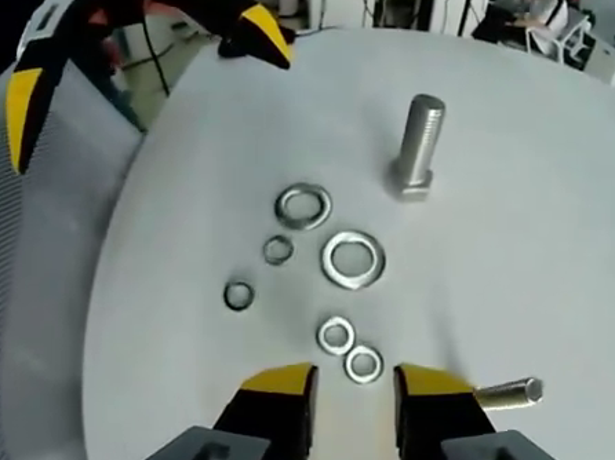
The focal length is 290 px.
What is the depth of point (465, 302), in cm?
14.8
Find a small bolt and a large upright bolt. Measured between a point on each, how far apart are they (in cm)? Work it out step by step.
Small bolt: at (508, 390), depth ≈ 7.9 cm
Large upright bolt: at (419, 145), depth ≈ 15.5 cm
Gap in the image plane ≈ 10.6 cm
Depth gap = 15.5 − 7.9 = 7.6 cm
Total distance = √(gap in the image plane² + depth gap²) = √(10.6² + 7.6²) = 13.0 cm
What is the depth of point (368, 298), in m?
0.150
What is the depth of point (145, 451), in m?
0.095
